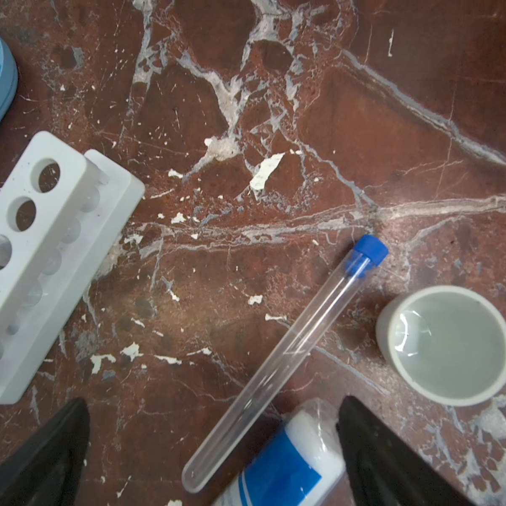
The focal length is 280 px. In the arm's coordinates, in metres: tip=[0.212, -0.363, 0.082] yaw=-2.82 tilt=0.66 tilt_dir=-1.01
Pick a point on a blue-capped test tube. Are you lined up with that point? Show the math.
Blue-capped test tube: at (326, 306)
Where the gripper would land if it went straight down: (234, 368)
Error right in the picture: about 0.053 m
Error up in the picture: about 0.032 m
Picture right, in the arm's axes = (cos(yaw), sin(yaw)) = (cos(-2.82), sin(-2.82)) = (-0.949, -0.316)
Picture up, in the arm's axes = (-sin(yaw), cos(yaw)) = (0.316, -0.949)
Move = error right * picture right + error up * picture up = 0.053 * (-0.949, -0.316) + 0.032 * (0.316, -0.949) = (-0.040, -0.047) m
Goal = tip + move = (0.212, -0.363) + (-0.040, -0.047) = (0.172, -0.410) m
Distance to move = sqrt((-0.040)^2 + (-0.047)^2) = 0.062 m
Lined up (within 0.02 m)? 0.062 >= 0.02, so no
